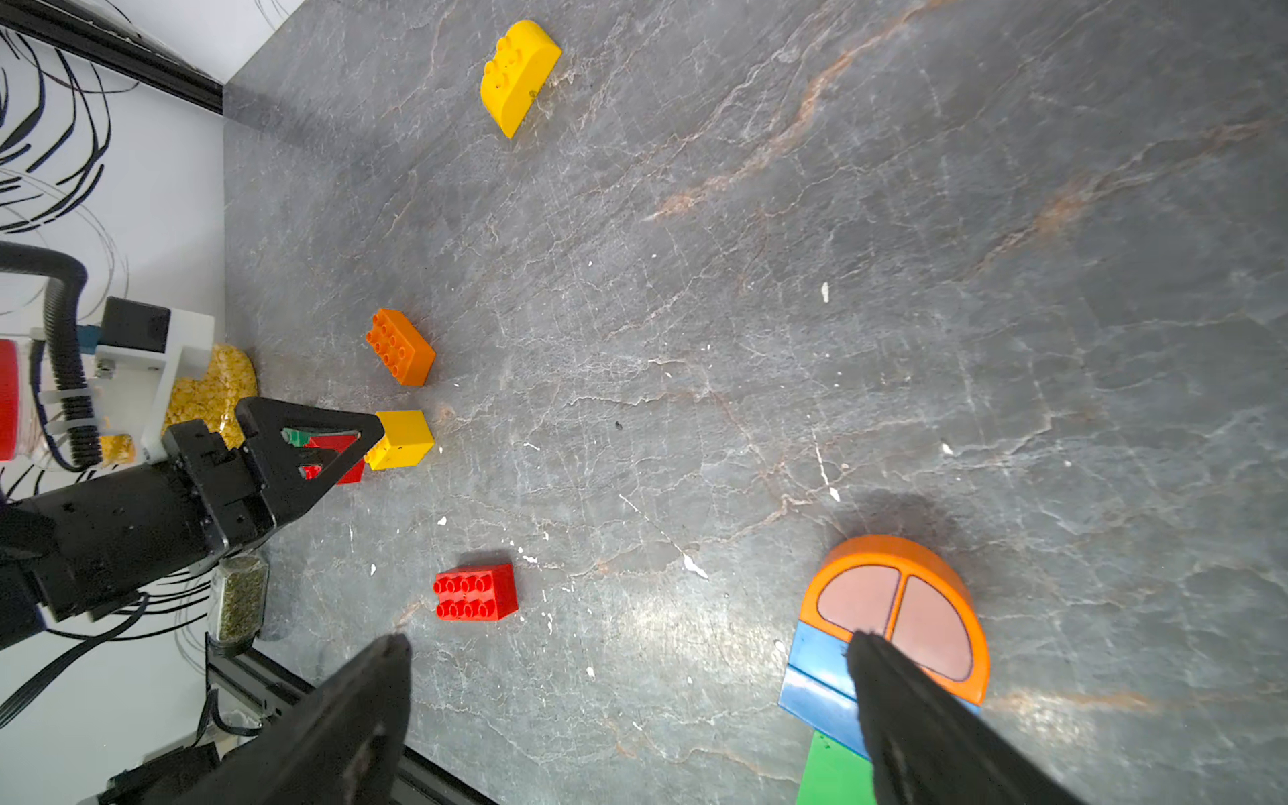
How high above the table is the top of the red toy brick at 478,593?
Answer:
24 mm
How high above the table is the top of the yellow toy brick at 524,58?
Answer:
21 mm
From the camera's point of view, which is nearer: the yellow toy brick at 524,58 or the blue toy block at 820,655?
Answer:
the blue toy block
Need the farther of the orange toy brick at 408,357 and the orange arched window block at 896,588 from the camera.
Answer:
the orange toy brick
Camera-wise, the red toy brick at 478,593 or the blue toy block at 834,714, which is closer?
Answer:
the blue toy block
